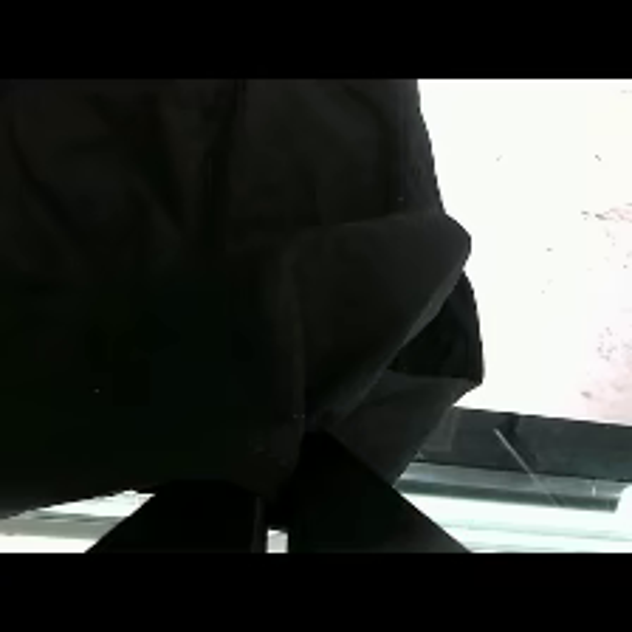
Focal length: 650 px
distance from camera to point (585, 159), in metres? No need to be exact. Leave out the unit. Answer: 0.37
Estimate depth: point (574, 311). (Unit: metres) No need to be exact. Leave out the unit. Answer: 0.40
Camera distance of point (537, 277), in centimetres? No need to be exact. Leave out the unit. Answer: 39
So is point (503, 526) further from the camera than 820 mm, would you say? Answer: no
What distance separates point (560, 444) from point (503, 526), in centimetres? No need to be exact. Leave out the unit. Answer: 7
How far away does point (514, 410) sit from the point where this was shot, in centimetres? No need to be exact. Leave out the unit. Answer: 42
